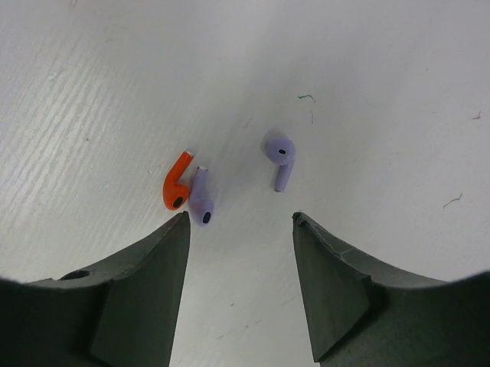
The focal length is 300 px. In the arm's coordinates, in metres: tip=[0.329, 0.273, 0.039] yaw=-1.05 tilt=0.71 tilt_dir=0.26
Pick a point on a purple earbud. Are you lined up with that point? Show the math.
Purple earbud: pixel (201, 206)
Spot straight below the gripper: (231, 203)
Gap right in the image ≈ -0.018 m
Gap up in the image ≈ 0.001 m
Image right, in the arm's axes = (cos(yaw), sin(yaw)) = (cos(-1.05), sin(-1.05)) = (0.498, -0.867)
Image up, in the arm's axes = (-sin(yaw), cos(yaw)) = (0.867, 0.498)
Move = gap right × image right + gap up × image up = -0.018 × (0.498, -0.867) + 0.001 × (0.867, 0.498) = (-0.008, 0.016) m
Target = tip + move = (0.329, 0.273) + (-0.008, 0.016) = (0.321, 0.289) m
Distance to move = √((-0.008)² + 0.016²) = 0.018 m
Lined up (within 0.02 m)? 0.018 < 0.02, so yes
